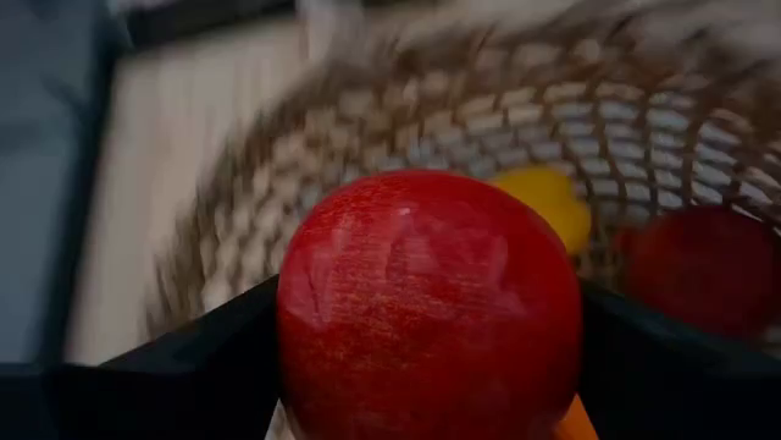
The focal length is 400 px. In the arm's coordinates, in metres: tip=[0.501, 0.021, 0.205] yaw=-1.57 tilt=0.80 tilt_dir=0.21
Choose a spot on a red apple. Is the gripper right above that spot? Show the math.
Red apple: pixel (427, 304)
Spot straight below the gripper: (430, 292)
Gap right in the image ≈ 0.003 m
Gap up in the image ≈ -0.009 m
Image right, in the arm's axes = (cos(yaw), sin(yaw)) = (cos(-1.57), sin(-1.57)) = (0.001, -1.000)
Image up, in the arm's axes = (-sin(yaw), cos(yaw)) = (1.000, 0.001)
Move = gap right * image right + gap up * image up = 0.003 * (0.001, -1.000) + (-0.009) * (1.000, 0.001) = (-0.009, -0.003) m
New position = tip + move = (0.501, 0.021) + (-0.009, -0.003) = (0.492, 0.018) m
Length of the move = sqrt((-0.009)^2 + (-0.003)^2) = 0.009 m
Lined up (within 0.02 m)? 0.009 < 0.02, so yes
